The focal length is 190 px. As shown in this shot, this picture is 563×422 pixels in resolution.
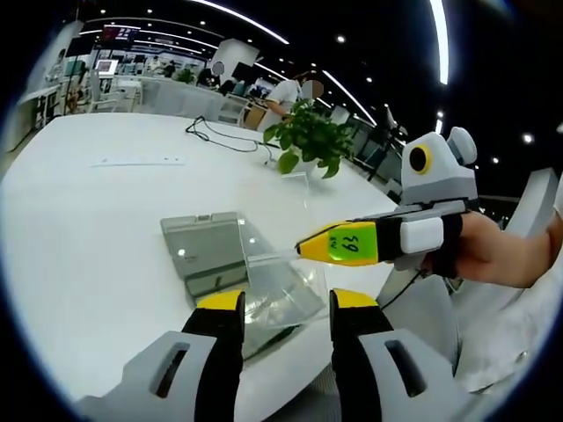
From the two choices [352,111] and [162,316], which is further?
[352,111]

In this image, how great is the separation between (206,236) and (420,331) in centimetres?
38.0

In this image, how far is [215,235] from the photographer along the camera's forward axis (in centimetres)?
29.1

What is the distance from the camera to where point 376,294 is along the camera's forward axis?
37.6cm

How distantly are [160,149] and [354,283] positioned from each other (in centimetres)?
66.2

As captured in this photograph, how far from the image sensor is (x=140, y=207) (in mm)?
271

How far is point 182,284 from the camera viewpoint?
212 mm

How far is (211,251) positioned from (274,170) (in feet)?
1.727

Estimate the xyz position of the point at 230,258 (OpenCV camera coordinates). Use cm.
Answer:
(-8.2, 7.3, 26.2)

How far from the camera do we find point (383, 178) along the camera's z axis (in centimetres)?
500.7

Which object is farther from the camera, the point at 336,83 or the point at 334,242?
the point at 336,83

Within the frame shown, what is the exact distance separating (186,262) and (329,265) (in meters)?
0.297

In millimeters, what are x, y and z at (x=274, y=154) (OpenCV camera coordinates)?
(-55, -285, 915)

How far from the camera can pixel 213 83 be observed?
2890 millimetres

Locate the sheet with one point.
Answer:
(281, 284)

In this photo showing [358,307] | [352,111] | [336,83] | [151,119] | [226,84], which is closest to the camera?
[358,307]

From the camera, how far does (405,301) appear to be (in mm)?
283

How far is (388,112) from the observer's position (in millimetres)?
1624
